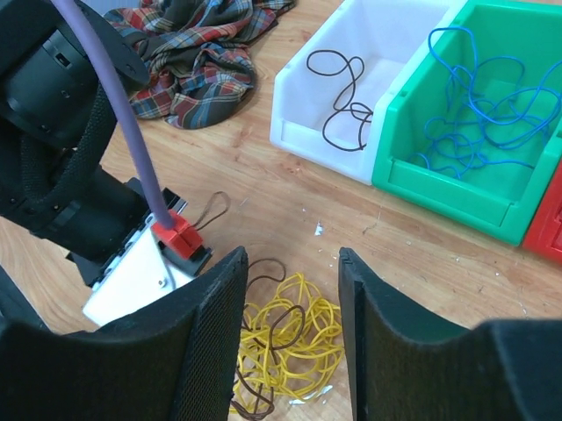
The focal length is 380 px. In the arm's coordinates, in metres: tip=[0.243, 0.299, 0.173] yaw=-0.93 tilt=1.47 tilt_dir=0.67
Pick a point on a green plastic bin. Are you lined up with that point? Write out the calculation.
Green plastic bin: pixel (546, 34)
Going straight down, the gripper lands at: (367, 354)
Error right in the picture ≈ 0.177 m
Error up in the picture ≈ 0.219 m
Picture right, in the arm's axes = (cos(yaw), sin(yaw)) = (cos(-0.93), sin(-0.93)) = (0.598, -0.802)
Picture up, in the arm's axes = (-sin(yaw), cos(yaw)) = (0.802, 0.598)
Move = error right × picture right + error up × picture up = 0.177 × (0.598, -0.802) + 0.219 × (0.802, 0.598) = (0.281, -0.011) m
New position = tip + move = (0.243, 0.299) + (0.281, -0.011) = (0.524, 0.288) m
Length of the move = √(0.281² + (-0.011)²) = 0.281 m
Lined up (within 0.02 m)? 0.281 ≥ 0.02, so no
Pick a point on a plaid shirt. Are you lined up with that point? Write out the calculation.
Plaid shirt: pixel (190, 35)
Going straight down, the gripper lands at: (367, 354)
Error right in the picture ≈ -0.179 m
Error up in the picture ≈ 0.379 m
Picture right, in the arm's axes = (cos(yaw), sin(yaw)) = (cos(-0.93), sin(-0.93)) = (0.598, -0.802)
Picture up, in the arm's axes = (-sin(yaw), cos(yaw)) = (0.802, 0.598)
Move = error right × picture right + error up × picture up = -0.179 × (0.598, -0.802) + 0.379 × (0.802, 0.598) = (0.197, 0.370) m
New position = tip + move = (0.243, 0.299) + (0.197, 0.370) = (0.440, 0.669) m
Length of the move = √(0.197² + 0.370²) = 0.419 m
Lined up (within 0.02 m)? 0.419 ≥ 0.02, so no
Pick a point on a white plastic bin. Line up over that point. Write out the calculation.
White plastic bin: pixel (376, 30)
Going straight down, the gripper lands at: (367, 354)
Error right in the picture ≈ 0.046 m
Error up in the picture ≈ 0.320 m
Picture right, in the arm's axes = (cos(yaw), sin(yaw)) = (cos(-0.93), sin(-0.93)) = (0.598, -0.802)
Picture up, in the arm's axes = (-sin(yaw), cos(yaw)) = (0.802, 0.598)
Move = error right × picture right + error up × picture up = 0.046 × (0.598, -0.802) + 0.320 × (0.802, 0.598) = (0.284, 0.154) m
New position = tip + move = (0.243, 0.299) + (0.284, 0.154) = (0.527, 0.453) m
Length of the move = √(0.284² + 0.154²) = 0.323 m
Lined up before moving (within 0.02 m)? 0.323 ≥ 0.02, so no
